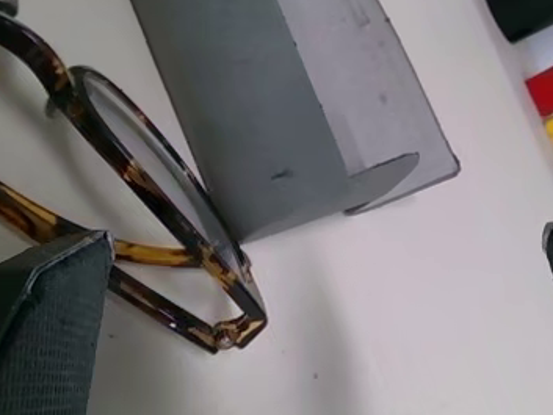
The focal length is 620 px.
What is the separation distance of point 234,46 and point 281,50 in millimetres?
14

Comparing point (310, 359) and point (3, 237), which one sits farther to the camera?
point (310, 359)

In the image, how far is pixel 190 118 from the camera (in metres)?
0.166

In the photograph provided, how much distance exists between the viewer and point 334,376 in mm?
168

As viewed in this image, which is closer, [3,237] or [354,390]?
[3,237]

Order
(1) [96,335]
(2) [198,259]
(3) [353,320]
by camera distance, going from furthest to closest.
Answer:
(3) [353,320]
(2) [198,259]
(1) [96,335]

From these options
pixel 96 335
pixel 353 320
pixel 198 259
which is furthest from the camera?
pixel 353 320

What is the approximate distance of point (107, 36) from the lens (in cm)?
16.1

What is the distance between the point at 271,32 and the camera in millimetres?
151

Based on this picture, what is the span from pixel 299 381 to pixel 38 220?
0.077 metres

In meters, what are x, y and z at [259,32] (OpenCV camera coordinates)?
(-0.004, -0.043, 0.153)

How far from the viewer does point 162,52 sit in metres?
0.170

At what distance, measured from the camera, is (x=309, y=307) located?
172mm

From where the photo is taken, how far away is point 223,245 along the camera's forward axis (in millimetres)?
147

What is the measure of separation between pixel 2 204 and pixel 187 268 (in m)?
0.045

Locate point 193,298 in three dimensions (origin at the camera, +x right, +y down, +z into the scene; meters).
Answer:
(-0.019, 0.020, 0.138)

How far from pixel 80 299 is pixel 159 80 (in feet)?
0.324

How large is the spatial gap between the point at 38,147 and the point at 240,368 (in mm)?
65

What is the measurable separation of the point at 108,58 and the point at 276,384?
0.092 metres

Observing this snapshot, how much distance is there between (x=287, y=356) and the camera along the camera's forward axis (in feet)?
0.509

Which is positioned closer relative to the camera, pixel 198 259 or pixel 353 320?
pixel 198 259

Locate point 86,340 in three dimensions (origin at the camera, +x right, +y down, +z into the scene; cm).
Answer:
(-2.7, 1.9, 8.6)

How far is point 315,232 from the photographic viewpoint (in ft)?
0.621
